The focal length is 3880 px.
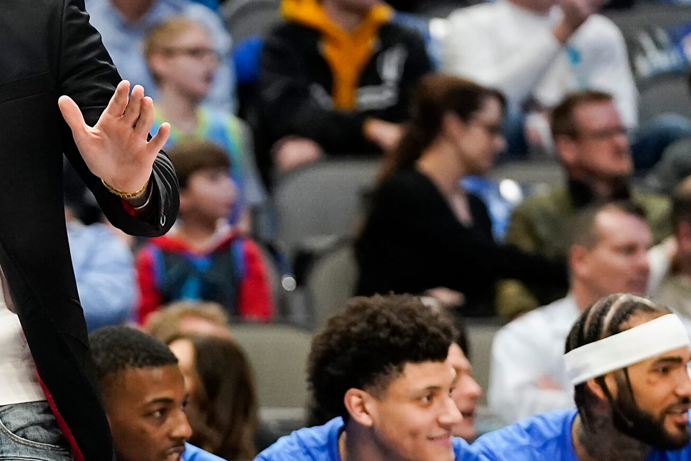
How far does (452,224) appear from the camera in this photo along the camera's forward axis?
12696mm

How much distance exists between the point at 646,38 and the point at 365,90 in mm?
2227

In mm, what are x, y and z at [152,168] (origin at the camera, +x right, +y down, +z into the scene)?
(-268, -86, 5395)

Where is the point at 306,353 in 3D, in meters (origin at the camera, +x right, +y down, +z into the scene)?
(-0.12, 0.37, 11.79)

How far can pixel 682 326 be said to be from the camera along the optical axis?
831cm

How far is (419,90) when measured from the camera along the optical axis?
13.2 m

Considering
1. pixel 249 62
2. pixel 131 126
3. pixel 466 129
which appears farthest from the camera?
pixel 249 62

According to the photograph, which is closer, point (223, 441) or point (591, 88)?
point (223, 441)

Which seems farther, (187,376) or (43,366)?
(187,376)

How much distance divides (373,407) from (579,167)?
542cm

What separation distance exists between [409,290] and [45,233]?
23.4 feet

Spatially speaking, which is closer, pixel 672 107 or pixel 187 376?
pixel 187 376

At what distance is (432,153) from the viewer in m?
13.1

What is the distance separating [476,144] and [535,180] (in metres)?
1.38

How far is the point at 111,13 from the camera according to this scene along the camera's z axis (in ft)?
48.6

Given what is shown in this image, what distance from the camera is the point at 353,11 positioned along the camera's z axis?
15216 millimetres

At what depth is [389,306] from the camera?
27.1 ft

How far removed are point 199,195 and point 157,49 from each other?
43.6 inches

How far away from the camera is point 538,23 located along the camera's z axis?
1585 cm

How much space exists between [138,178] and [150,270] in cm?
732

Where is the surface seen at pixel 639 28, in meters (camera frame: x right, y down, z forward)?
(1.30, -0.89, 17.09)

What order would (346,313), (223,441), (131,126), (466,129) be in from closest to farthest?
(131,126) < (346,313) < (223,441) < (466,129)

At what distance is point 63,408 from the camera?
17.8ft
